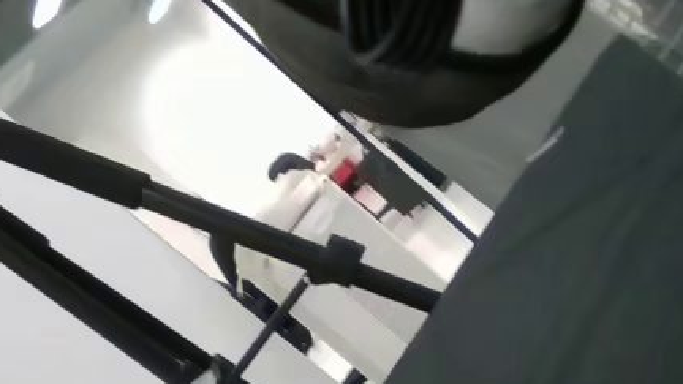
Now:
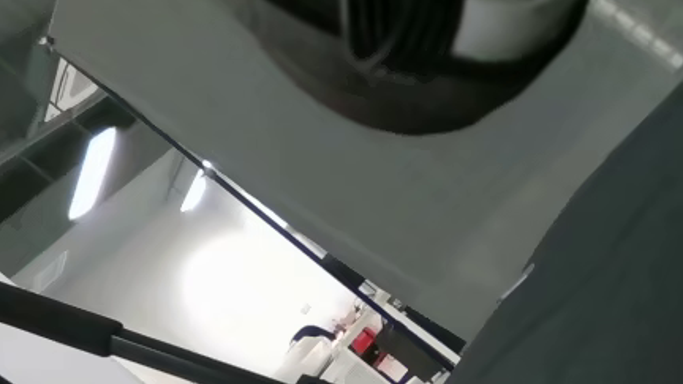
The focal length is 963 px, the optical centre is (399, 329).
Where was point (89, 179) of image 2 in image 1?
out of view
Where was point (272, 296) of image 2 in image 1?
[247, 118]
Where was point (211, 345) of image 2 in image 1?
[183, 166]
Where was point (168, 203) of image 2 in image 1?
[135, 12]
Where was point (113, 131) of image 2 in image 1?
out of view
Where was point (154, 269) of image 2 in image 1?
[123, 84]
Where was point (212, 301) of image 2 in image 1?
[185, 120]
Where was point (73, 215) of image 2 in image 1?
[38, 23]
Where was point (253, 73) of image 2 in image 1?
out of view
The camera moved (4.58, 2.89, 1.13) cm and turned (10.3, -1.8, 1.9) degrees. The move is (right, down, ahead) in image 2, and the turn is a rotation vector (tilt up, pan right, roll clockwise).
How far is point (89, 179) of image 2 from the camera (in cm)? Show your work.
Same point in image 1: out of view, so can't triangulate
Depth by eye ≈ 730.2 cm
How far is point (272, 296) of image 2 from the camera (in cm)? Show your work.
Same point in image 1: (247, 118)
Lens distortion: small
Corrected for the turn = (247, 118) rotated by (-10.3, 1.8, -1.9) degrees = (277, 299)
Disparity in x = 277 - 272 = 5 px, too small to triangulate
Depth by eye ≈ 771.5 cm
